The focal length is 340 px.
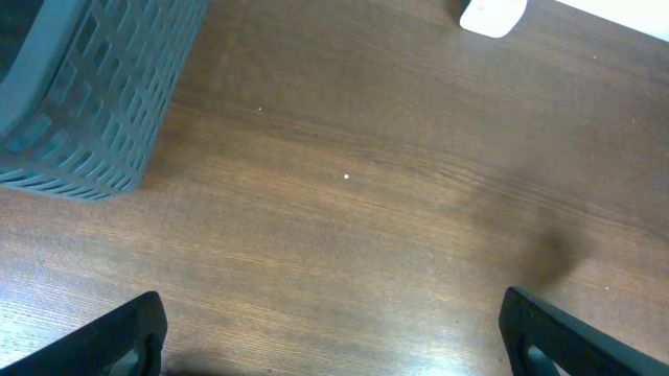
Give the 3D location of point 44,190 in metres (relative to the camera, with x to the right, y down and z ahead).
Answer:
(-0.251, 0.001, 0.289)

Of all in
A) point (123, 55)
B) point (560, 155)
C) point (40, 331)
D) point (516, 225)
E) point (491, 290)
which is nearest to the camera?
point (123, 55)

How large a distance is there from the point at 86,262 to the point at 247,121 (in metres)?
0.25

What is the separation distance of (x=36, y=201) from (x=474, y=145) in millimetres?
586

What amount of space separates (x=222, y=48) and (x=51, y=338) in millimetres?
407

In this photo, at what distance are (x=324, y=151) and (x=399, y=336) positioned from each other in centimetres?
26.5

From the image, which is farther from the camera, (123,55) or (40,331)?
(40,331)

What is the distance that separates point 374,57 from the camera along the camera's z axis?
52.9 centimetres

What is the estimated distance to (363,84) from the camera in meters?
0.51

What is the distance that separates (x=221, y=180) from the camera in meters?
0.44

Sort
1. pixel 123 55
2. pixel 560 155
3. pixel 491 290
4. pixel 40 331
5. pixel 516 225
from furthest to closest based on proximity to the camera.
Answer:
1. pixel 560 155
2. pixel 516 225
3. pixel 491 290
4. pixel 40 331
5. pixel 123 55

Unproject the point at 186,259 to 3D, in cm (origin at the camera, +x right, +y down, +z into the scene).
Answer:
(-18.0, 8.5, 40.9)

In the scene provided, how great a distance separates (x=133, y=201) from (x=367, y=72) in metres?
0.37

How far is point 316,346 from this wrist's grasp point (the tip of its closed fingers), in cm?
35.9

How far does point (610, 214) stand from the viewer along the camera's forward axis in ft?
1.81

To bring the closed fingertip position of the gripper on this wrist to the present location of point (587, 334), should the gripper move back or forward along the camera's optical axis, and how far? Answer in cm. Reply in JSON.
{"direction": "back", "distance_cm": 2.9}

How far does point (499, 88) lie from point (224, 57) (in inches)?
17.33

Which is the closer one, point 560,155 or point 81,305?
point 81,305

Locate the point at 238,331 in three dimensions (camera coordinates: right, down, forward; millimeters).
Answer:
(-115, 170, 402)

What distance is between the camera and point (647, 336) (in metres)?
0.51

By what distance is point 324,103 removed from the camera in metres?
0.49

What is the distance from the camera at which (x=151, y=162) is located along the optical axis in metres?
0.42

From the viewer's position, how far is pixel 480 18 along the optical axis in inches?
21.83

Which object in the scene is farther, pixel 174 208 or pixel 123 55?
pixel 174 208

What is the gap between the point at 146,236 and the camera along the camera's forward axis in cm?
40.5

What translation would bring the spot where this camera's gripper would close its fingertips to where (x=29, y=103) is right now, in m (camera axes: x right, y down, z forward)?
(-0.170, -0.081, 0.092)

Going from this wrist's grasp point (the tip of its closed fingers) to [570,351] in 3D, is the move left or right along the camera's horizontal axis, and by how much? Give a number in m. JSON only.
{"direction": "right", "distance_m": 0.049}
